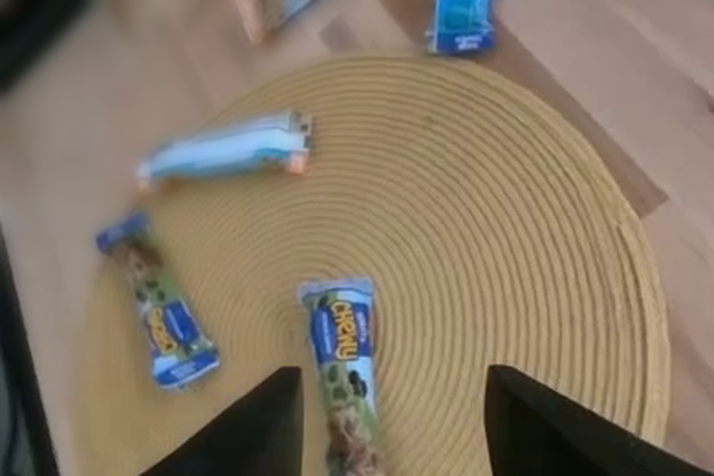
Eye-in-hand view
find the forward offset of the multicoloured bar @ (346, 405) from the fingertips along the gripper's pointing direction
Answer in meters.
0.161 m.

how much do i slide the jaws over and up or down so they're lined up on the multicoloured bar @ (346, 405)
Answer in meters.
0.007 m to the left / 0.106 m down.

